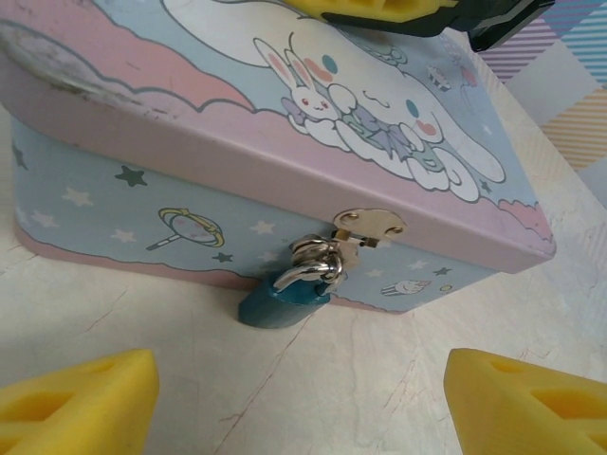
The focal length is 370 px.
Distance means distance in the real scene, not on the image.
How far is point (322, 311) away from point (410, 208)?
7.6cm

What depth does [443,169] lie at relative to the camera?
11.6 centimetres

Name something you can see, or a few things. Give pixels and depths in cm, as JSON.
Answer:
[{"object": "tin", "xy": [191, 105], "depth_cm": 7.2}]

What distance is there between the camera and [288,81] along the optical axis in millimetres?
93

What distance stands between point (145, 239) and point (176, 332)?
35 millimetres

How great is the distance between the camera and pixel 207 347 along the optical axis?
0.412 feet

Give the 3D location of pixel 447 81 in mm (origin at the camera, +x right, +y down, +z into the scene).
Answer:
(60, -59, 150)

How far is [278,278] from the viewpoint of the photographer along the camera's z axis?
0.12 metres

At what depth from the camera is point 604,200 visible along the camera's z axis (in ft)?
1.82

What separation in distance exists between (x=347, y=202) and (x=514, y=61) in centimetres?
62.3

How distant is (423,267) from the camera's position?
135 millimetres

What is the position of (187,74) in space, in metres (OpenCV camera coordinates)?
(-0.023, -0.031, 0.075)

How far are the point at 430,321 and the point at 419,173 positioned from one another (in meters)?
0.11

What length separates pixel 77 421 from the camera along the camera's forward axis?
0.201 feet

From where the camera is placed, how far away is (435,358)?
7.19 inches

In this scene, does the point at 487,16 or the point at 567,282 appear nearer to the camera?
the point at 487,16

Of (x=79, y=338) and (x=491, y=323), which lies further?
(x=491, y=323)

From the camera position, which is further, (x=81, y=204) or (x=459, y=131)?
(x=459, y=131)
